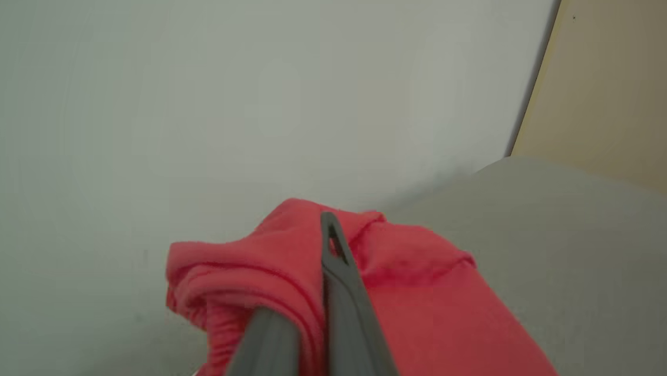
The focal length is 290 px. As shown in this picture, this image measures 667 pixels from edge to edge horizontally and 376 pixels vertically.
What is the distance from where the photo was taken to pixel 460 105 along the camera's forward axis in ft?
2.032

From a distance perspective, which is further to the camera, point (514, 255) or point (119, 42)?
point (514, 255)

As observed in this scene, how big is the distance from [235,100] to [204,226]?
165 millimetres

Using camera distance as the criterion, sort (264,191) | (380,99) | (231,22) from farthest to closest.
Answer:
(380,99), (264,191), (231,22)

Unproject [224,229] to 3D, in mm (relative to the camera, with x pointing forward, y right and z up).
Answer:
(386, -152, -58)

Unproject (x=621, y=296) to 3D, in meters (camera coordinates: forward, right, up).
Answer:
(0.259, 0.268, -0.100)

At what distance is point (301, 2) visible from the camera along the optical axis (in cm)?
33.2

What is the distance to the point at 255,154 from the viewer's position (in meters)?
0.371

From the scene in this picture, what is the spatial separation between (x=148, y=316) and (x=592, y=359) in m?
0.474

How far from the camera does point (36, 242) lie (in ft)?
0.828

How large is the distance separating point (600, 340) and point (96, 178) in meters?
0.468

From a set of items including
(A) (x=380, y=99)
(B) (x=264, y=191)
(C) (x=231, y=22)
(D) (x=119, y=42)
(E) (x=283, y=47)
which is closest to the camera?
(D) (x=119, y=42)

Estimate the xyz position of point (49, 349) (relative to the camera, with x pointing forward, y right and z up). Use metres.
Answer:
(0.293, -0.333, -0.188)

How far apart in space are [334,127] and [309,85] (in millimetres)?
78

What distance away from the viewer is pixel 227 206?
1.231ft

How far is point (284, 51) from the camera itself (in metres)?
0.342

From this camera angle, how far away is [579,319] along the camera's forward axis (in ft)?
0.779

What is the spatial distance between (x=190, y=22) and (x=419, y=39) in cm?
35.0

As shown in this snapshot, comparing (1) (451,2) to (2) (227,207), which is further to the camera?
(1) (451,2)

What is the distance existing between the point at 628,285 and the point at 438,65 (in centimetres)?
41.6

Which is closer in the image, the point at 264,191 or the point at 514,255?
the point at 514,255

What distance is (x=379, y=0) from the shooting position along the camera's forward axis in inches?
15.64

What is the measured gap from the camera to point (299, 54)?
355 millimetres
